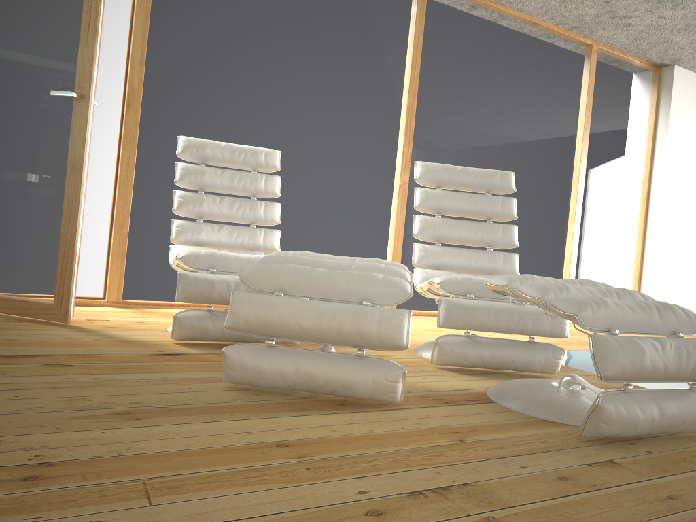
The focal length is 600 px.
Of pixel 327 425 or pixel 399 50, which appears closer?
pixel 327 425

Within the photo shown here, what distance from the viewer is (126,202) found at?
337 cm

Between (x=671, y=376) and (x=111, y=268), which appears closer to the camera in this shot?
(x=671, y=376)

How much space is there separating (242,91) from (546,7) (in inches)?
100.0

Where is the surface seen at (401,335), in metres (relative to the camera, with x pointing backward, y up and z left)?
(-1.80, -0.28, -0.16)

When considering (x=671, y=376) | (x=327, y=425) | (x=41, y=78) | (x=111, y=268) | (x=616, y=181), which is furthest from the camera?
(x=616, y=181)

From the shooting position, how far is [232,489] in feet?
3.75

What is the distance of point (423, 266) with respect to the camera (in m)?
3.08

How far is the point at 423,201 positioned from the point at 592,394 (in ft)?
4.69

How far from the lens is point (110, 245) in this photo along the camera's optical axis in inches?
133

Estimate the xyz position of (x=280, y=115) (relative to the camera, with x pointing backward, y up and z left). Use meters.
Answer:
(-3.83, 0.81, 0.43)

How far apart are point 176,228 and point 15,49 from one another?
42.2 inches

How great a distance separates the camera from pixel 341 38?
402 cm

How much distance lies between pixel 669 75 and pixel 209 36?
4.41 m

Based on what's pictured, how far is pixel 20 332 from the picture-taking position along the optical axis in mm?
2405

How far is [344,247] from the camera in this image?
411 cm

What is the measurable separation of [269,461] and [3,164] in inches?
85.6

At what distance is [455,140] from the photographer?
456 cm

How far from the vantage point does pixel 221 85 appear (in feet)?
11.9

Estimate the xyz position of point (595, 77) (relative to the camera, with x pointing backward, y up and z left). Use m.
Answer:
(-5.28, 1.45, -2.17)

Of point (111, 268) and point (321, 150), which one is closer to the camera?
point (111, 268)

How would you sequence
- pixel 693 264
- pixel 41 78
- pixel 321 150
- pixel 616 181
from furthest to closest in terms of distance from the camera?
pixel 693 264 → pixel 616 181 → pixel 321 150 → pixel 41 78

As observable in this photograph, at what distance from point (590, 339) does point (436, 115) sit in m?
3.03
